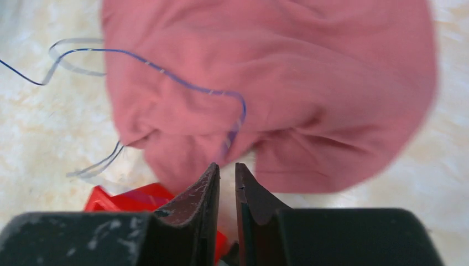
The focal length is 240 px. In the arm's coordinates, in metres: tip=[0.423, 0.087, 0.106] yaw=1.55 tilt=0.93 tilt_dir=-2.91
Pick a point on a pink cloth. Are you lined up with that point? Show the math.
Pink cloth: pixel (326, 61)
Going straight down, the gripper lands at: (257, 158)
Offset right in the picture: about 0.060 m
Offset up in the picture: about 0.076 m
Picture right, in the arm's axes = (cos(yaw), sin(yaw)) = (cos(1.55), sin(1.55)) = (0.021, 1.000)
Picture up, in the arm's axes = (-sin(yaw), cos(yaw)) = (-1.000, 0.021)
Move = offset right * picture right + offset up * picture up = 0.060 * (0.021, 1.000) + 0.076 * (-1.000, 0.021) = (-0.075, 0.062) m
Target = tip + move = (0.423, 0.087) + (-0.075, 0.062) = (0.348, 0.149) m
Distance to move = sqrt((-0.075)^2 + 0.062^2) = 0.097 m
Lined up (within 0.02 m)? 0.097 >= 0.02, so no
